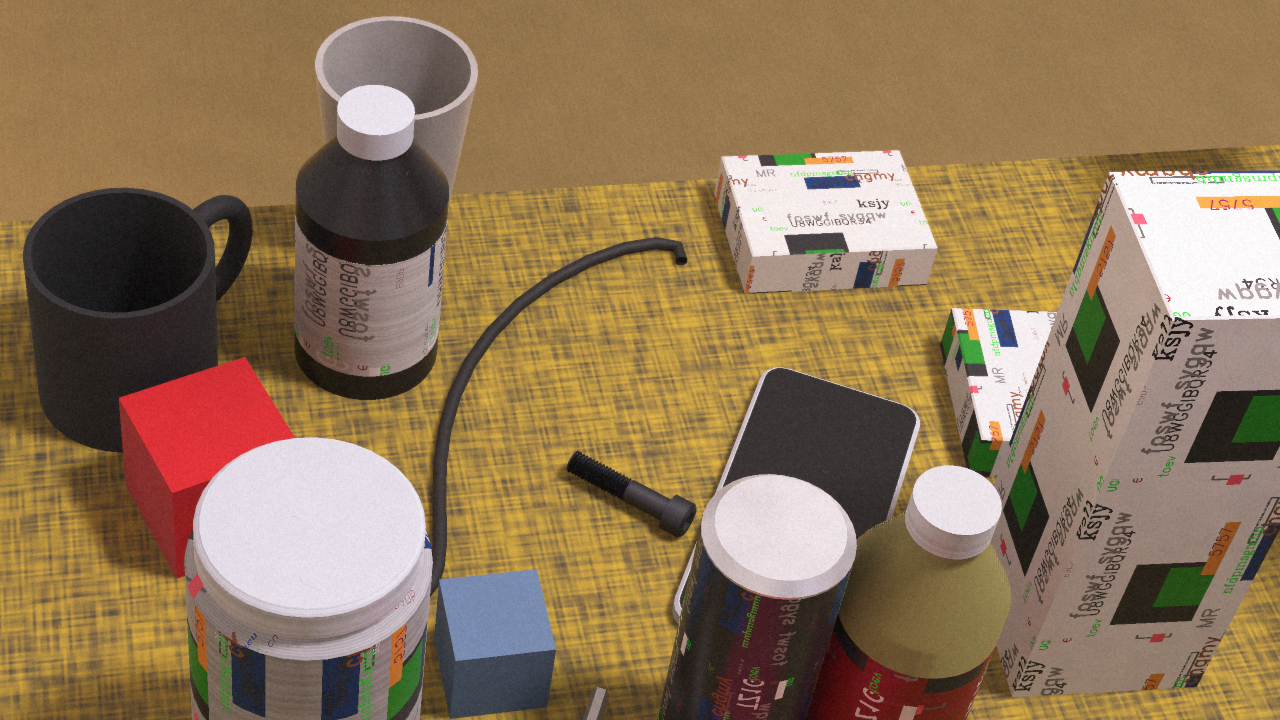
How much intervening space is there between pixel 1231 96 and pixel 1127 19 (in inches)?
5.61

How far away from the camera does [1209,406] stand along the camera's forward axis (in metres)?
0.746

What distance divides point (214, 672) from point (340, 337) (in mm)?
229

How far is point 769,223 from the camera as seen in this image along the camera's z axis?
0.999 meters

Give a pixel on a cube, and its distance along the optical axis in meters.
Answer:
(494, 643), 0.807 meters

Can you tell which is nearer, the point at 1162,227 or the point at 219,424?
the point at 1162,227

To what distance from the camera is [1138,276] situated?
0.735 m

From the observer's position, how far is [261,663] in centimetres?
68.4

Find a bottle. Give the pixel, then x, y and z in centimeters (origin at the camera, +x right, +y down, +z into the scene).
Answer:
(369,251), at (-10.7, -4.3, 86.7)

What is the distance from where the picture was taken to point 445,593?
2.689 ft

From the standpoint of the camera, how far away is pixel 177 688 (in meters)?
0.821

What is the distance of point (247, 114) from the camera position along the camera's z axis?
2006 millimetres

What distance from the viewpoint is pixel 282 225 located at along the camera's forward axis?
0.997 m

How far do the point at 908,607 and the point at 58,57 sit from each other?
4.850 ft

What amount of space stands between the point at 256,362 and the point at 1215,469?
404 mm

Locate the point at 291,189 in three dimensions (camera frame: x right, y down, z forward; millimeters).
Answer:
(-309, -151, 1945)

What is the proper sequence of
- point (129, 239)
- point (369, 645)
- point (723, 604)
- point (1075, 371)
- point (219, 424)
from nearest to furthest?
point (369, 645)
point (723, 604)
point (1075, 371)
point (219, 424)
point (129, 239)

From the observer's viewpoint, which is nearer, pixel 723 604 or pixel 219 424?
pixel 723 604

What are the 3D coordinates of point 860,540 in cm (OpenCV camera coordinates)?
(7.7, 6.3, 76.9)
